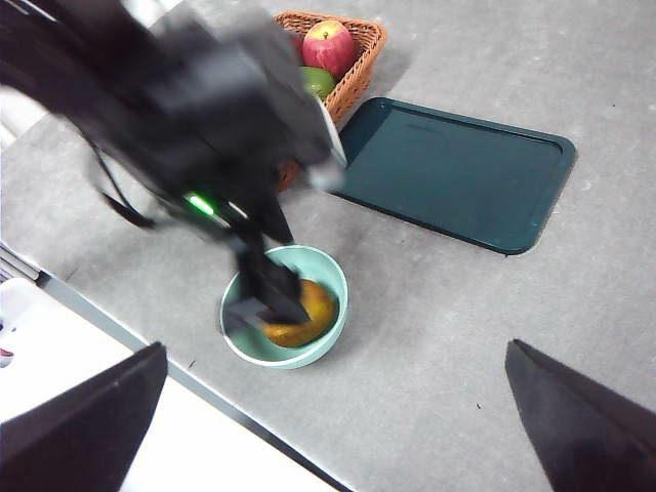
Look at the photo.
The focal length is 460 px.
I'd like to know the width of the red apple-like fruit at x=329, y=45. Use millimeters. Roughly 70 millimeters.
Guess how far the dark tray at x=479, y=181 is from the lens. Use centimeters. Roughly 50.7 centimeters.
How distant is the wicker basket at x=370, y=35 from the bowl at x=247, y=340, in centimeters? Roughly 42.6 centimeters.
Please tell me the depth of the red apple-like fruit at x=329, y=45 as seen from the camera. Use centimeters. Roughly 58.8 centimeters.
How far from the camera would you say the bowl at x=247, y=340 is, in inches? Roughly 16.6 inches.
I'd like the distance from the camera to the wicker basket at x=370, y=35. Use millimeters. Roughly 608 millimeters.
